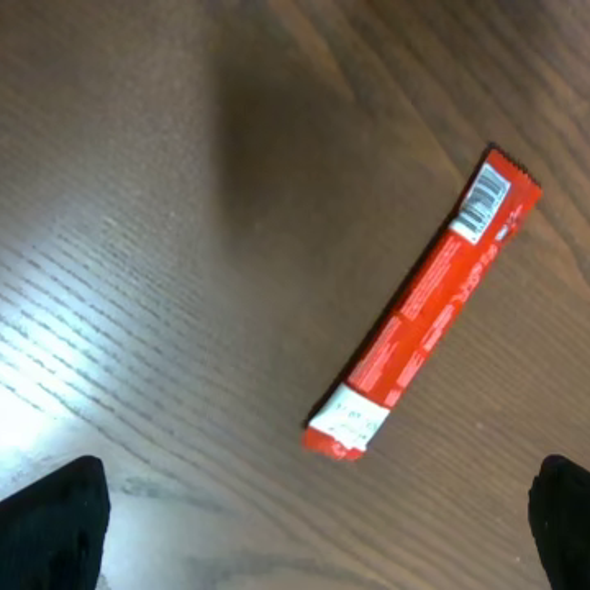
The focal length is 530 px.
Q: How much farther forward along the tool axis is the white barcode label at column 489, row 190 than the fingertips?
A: 6.2 in
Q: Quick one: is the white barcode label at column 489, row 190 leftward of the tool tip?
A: No
